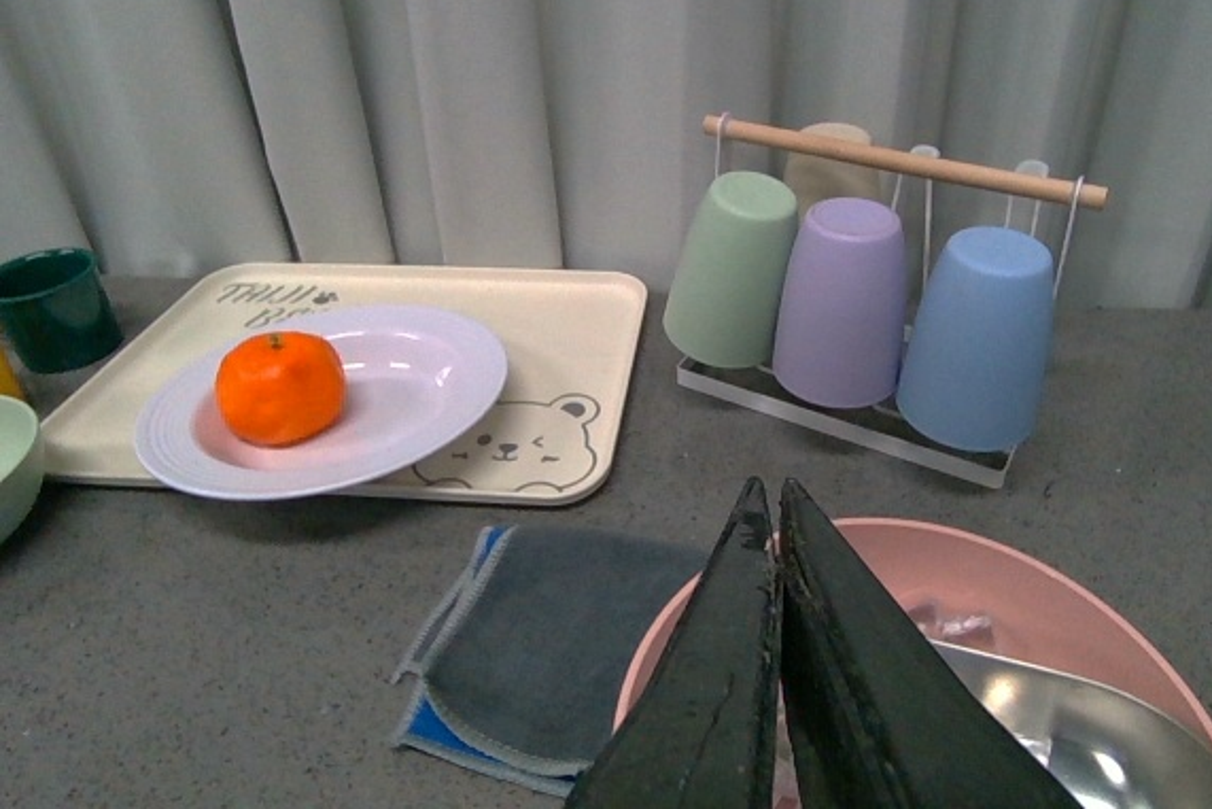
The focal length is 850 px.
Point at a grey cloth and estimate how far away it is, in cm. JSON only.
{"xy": [521, 655], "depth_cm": 40.0}
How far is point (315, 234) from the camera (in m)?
0.717
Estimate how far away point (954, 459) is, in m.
0.515
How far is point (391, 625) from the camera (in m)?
0.431
